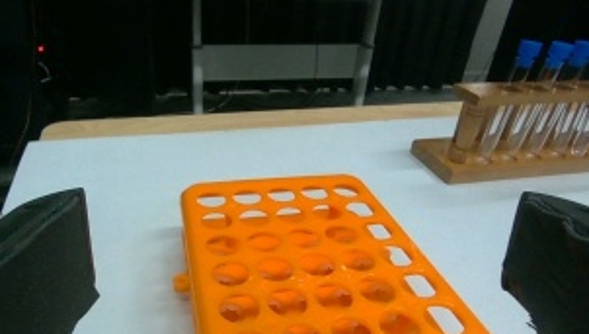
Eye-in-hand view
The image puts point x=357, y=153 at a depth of forty-five centimetres.
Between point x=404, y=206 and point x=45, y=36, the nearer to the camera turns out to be point x=404, y=206.
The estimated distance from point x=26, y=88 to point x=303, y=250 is one hundred forty-one centimetres.
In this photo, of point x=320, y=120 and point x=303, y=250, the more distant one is point x=320, y=120.
